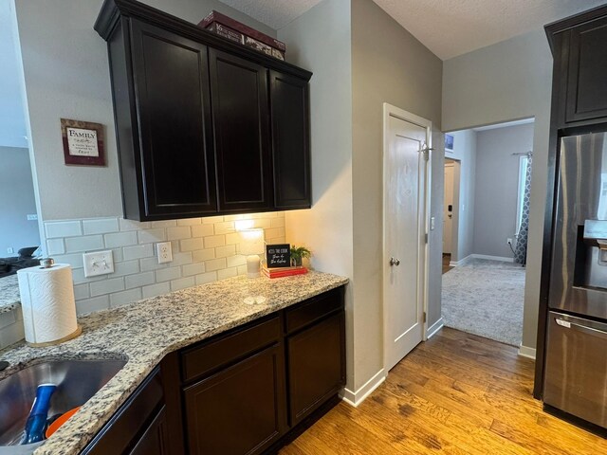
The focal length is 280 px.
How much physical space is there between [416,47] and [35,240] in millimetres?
5228

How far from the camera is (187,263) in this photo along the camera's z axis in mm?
1793

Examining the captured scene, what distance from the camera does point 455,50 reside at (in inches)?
103

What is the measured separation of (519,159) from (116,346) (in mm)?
6967

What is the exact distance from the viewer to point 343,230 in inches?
76.2

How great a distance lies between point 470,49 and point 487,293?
10.5ft

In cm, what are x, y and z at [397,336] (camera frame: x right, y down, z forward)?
(82, 95, 246)

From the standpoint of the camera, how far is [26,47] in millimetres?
1282

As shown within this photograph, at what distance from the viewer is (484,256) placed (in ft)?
20.4

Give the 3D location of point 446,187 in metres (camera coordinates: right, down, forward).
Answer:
(3.11, -0.88, 6.12)

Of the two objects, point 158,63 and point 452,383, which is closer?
point 158,63

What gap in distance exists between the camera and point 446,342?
2814 millimetres

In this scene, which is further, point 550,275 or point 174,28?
point 550,275

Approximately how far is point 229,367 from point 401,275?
1628 millimetres

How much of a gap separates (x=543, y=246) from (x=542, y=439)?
3.81ft

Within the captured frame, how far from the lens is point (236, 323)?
133 cm

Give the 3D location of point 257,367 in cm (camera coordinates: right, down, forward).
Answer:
(-24, 72, 146)

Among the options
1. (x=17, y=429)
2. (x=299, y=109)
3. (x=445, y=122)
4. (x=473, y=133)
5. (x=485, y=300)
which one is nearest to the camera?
(x=17, y=429)

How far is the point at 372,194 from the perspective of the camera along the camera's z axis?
203cm

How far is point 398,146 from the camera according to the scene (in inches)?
88.7

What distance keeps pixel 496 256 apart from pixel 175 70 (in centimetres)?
682

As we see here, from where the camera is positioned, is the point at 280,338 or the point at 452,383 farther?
the point at 452,383

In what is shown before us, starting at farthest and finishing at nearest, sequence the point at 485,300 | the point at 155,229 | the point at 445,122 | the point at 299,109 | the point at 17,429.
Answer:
the point at 485,300
the point at 445,122
the point at 299,109
the point at 155,229
the point at 17,429
